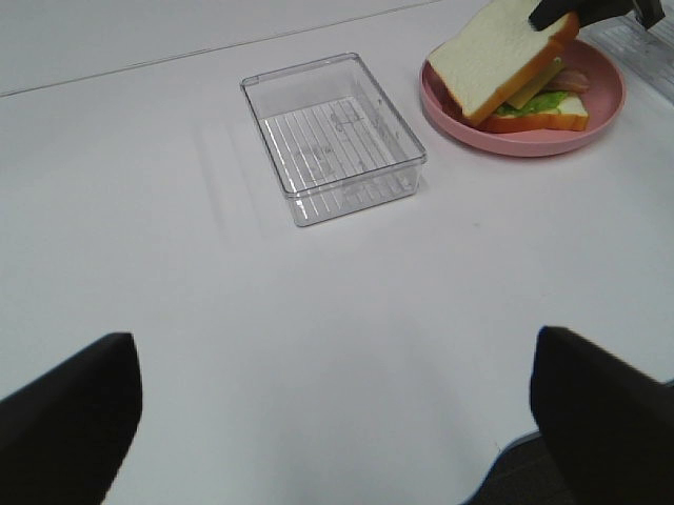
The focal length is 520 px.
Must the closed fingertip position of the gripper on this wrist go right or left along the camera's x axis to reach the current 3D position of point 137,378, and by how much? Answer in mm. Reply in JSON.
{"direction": "left", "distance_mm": 45}

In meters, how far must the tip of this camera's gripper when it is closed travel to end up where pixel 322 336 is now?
0.28

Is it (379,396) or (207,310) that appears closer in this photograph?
(379,396)

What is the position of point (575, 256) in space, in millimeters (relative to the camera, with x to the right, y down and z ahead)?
(201, 22, 438)

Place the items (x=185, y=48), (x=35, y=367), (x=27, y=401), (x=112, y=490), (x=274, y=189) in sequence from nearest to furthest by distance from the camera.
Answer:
(x=27, y=401)
(x=112, y=490)
(x=35, y=367)
(x=274, y=189)
(x=185, y=48)

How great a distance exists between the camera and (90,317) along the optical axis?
0.42 meters

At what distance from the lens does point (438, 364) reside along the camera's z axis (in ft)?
1.25

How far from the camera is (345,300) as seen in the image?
0.42 m

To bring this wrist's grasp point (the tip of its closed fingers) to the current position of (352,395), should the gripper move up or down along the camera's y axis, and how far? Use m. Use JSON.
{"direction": "down", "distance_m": 0.086}

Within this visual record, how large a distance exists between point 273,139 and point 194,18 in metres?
0.30

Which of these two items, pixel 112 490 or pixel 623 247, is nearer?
pixel 112 490

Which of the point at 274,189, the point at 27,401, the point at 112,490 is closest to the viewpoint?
the point at 27,401

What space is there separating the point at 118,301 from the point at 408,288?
239mm

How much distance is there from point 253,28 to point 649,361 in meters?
0.60

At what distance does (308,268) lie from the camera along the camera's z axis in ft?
1.46

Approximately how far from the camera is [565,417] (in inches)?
4.21

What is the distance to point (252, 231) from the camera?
18.68 inches

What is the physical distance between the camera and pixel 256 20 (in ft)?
2.39

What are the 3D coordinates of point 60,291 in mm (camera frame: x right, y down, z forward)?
(-231, 53, 442)

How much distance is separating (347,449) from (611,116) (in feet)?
1.32

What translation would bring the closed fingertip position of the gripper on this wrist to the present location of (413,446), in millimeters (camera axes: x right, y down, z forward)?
(52, 111, 223)

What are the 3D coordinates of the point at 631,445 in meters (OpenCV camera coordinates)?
(0.049, 0.036, 0.086)

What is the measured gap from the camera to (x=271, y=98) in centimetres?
57.3

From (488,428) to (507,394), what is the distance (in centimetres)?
3.0

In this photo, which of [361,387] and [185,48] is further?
[185,48]

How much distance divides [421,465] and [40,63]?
670 mm

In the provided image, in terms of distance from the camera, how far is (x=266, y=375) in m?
0.38
